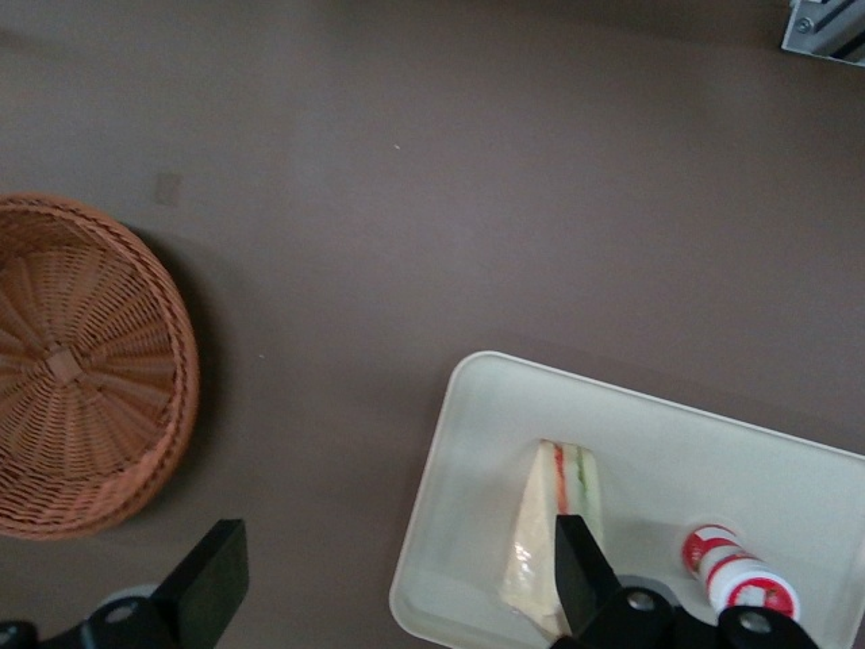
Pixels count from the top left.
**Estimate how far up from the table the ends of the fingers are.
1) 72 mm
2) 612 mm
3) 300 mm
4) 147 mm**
3) 300 mm

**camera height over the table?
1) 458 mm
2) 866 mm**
1) 458 mm

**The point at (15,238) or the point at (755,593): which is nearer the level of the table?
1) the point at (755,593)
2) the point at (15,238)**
2) the point at (15,238)

